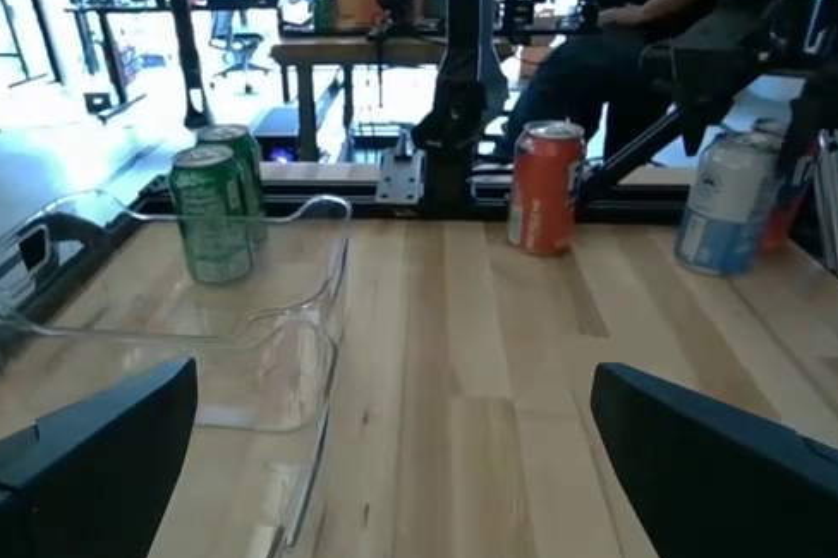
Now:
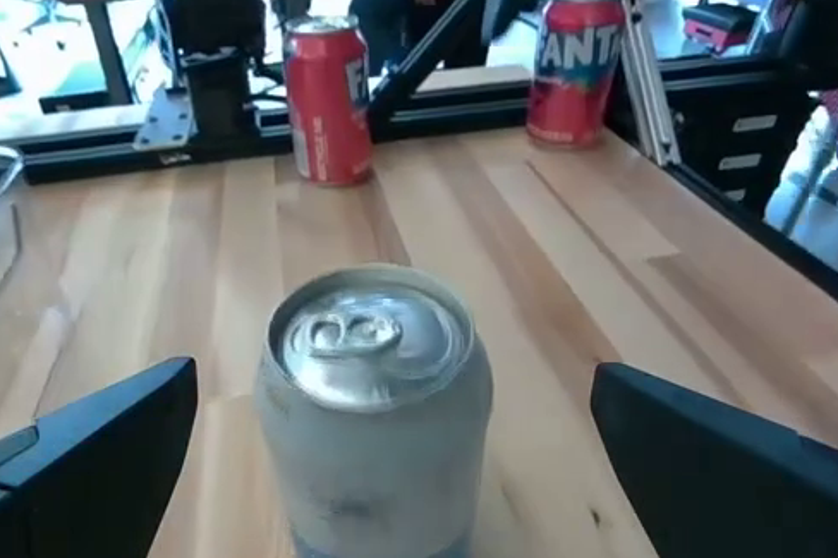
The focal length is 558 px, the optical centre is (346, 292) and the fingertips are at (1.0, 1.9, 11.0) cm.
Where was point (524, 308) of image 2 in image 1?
[701, 377]
